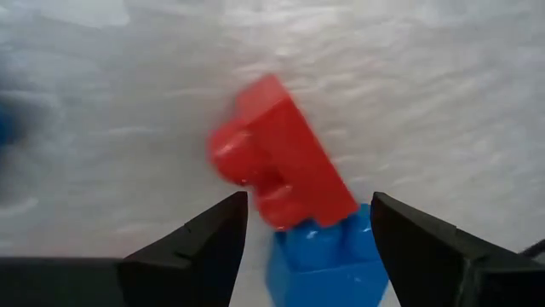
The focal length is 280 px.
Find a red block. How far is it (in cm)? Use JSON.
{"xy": [269, 157], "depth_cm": 10.3}
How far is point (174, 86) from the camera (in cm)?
10.5
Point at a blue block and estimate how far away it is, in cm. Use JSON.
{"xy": [326, 272], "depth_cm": 13.2}
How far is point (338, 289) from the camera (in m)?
0.138
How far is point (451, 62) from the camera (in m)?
0.141
